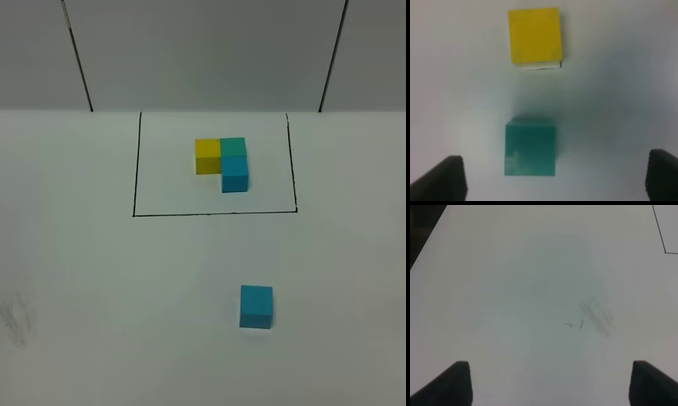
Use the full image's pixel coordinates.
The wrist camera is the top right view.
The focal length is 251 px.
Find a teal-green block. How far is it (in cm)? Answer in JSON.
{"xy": [530, 146], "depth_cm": 19.3}
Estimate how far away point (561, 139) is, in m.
0.232
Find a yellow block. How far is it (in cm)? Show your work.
Position in the image: (534, 37)
Opposite edges: (509, 40), (561, 37)
Span in pixels = sqrt((561 - 509)^2 + (40 - 37)^2) = 52 px
Real span: about 4.0 cm
Depth = focal length * real span / span in pixels = 251 * 4.0 / 52 = 19.3 cm
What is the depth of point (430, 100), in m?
0.231
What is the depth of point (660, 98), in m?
0.233
